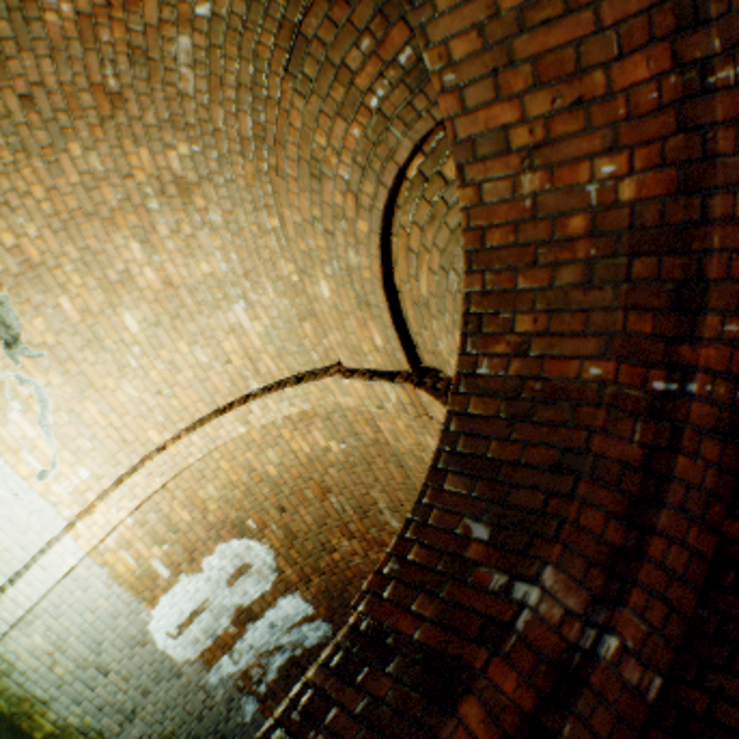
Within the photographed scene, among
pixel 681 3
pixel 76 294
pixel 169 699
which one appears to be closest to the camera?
pixel 681 3

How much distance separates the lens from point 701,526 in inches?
103

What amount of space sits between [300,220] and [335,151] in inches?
29.7

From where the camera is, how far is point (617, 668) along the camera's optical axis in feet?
7.73

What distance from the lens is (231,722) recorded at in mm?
7422

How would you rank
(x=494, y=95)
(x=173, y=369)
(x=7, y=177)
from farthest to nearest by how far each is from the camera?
(x=173, y=369) → (x=7, y=177) → (x=494, y=95)

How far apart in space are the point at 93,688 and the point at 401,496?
146 inches

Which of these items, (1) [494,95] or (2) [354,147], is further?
(2) [354,147]

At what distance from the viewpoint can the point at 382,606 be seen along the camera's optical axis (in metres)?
2.58

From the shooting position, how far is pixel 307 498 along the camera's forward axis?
23.5ft

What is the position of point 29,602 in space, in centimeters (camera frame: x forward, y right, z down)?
(574, -310, 211)

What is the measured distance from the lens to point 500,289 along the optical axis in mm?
2840

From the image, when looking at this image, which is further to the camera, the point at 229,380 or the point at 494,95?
the point at 229,380

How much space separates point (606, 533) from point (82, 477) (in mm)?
5143

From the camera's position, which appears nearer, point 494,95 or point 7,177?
point 494,95

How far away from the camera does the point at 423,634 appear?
7.84 feet

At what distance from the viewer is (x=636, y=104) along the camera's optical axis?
2417 millimetres

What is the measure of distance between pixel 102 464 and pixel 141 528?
807 millimetres

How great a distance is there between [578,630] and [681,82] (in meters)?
1.84

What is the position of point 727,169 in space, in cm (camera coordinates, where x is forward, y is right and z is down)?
(253, 115, -63)

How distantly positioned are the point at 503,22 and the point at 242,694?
7266 millimetres

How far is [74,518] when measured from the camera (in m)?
6.16

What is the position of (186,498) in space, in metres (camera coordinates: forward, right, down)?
(6.81, -1.90, 1.35)
